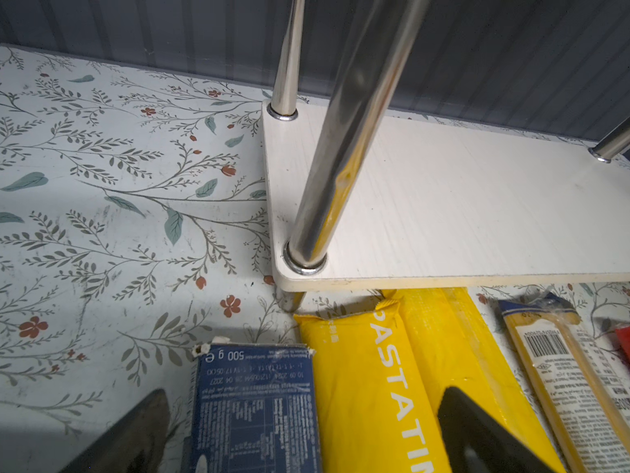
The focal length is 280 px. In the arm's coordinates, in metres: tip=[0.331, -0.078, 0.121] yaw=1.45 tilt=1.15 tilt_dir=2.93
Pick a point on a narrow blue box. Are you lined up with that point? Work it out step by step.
Narrow blue box: pixel (253, 446)
Spot straight below the gripper: (276, 430)
Gap right in the picture ≈ -0.012 m
Gap up in the picture ≈ -0.007 m
Picture right, in the arm's axes = (cos(yaw), sin(yaw)) = (cos(1.45), sin(1.45)) = (0.121, 0.993)
Picture up, in the arm's axes = (-sin(yaw), cos(yaw)) = (-0.993, 0.121)
Move = gap right * picture right + gap up * picture up = -0.012 * (0.121, 0.993) + (-0.007) * (-0.993, 0.121) = (0.005, -0.013) m
Goal = tip + move = (0.331, -0.078) + (0.005, -0.013) = (0.336, -0.091) m
Length of the move = sqrt(0.005^2 + (-0.013)^2) = 0.014 m
Lined up (within 0.02 m)? 0.014 < 0.02, so yes
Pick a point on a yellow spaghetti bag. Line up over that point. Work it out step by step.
Yellow spaghetti bag: pixel (381, 444)
Spot straight below the gripper: (276, 430)
Gap right in the picture ≈ 0.064 m
Gap up in the picture ≈ -0.004 m
Picture right, in the arm's axes = (cos(yaw), sin(yaw)) = (cos(1.45), sin(1.45)) = (0.121, 0.993)
Picture up, in the arm's axes = (-sin(yaw), cos(yaw)) = (-0.993, 0.121)
Move = gap right * picture right + gap up * picture up = 0.064 * (0.121, 0.993) + (-0.004) * (-0.993, 0.121) = (0.012, 0.063) m
Goal = tip + move = (0.331, -0.078) + (0.012, 0.063) = (0.343, -0.015) m
Length of the move = sqrt(0.012^2 + 0.063^2) = 0.064 m
Lined up before the move (within 0.02 m)? 0.064 >= 0.02, so no
